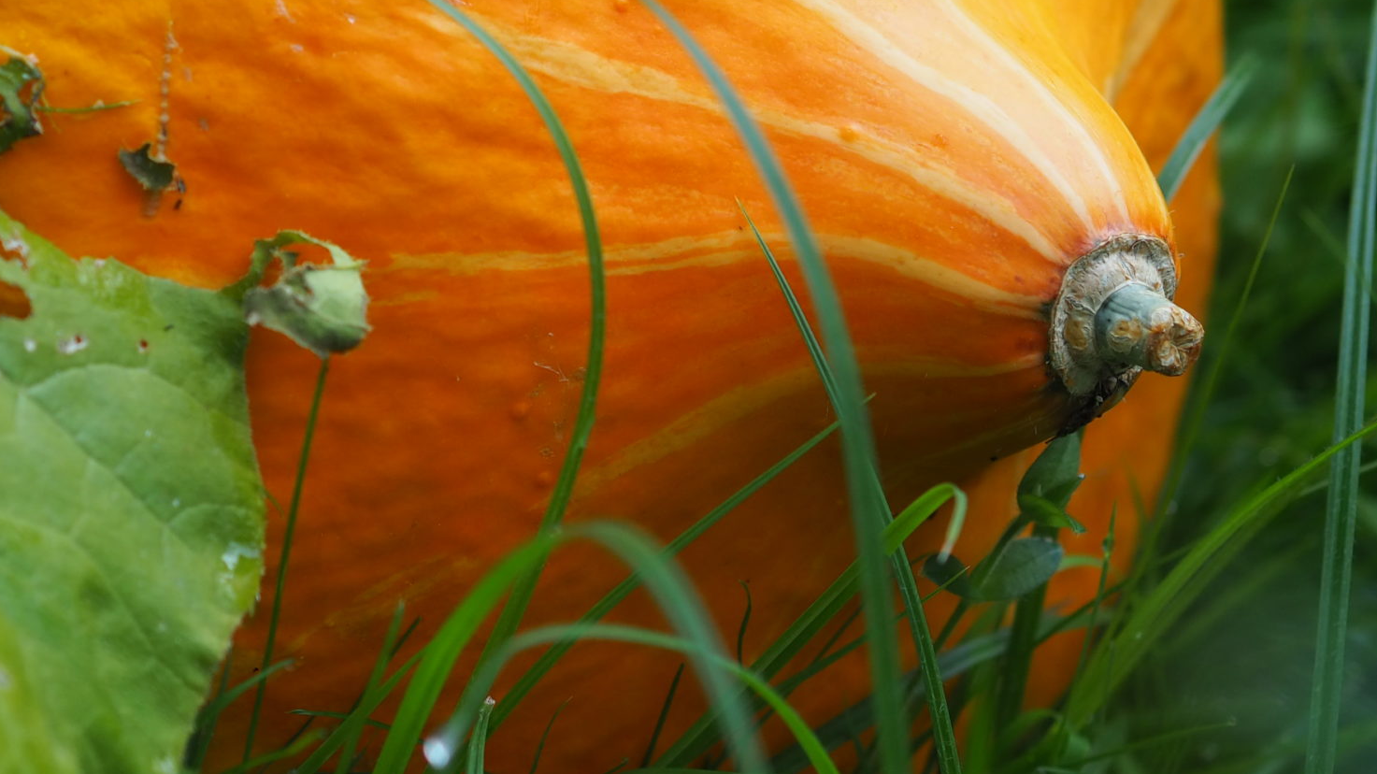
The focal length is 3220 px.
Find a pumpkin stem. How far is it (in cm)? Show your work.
Position in the image: (1118, 322)
Edges: (1073, 425), (1154, 238)
Size in the image = sqrt((1154 - 1073)^2 + (425 - 238)^2) = 204 px
Real size: about 3.2 cm
Distance = focal length * real size / size in the image = 3220 * 3.2 / 204 = 50.5 cm
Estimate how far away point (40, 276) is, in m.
0.489
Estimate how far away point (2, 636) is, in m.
0.452
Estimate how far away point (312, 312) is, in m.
0.498
